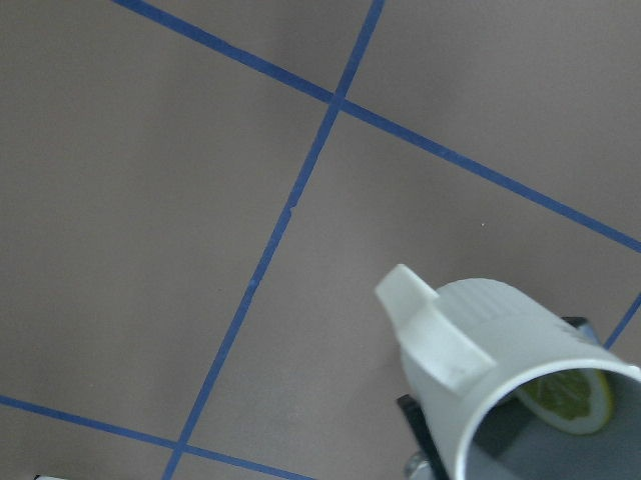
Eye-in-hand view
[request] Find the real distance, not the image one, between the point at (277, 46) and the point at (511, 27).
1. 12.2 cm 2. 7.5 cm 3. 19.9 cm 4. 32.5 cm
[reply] 3
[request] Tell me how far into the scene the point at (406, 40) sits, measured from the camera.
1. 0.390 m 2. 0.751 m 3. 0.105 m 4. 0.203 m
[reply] 1
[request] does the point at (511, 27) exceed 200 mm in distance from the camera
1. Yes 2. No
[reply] 1
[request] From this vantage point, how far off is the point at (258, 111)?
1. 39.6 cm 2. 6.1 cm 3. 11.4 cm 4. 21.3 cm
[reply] 1
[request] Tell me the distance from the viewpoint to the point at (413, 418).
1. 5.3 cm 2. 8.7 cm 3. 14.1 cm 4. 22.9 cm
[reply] 4
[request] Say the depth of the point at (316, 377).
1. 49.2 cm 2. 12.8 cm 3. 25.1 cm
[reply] 1
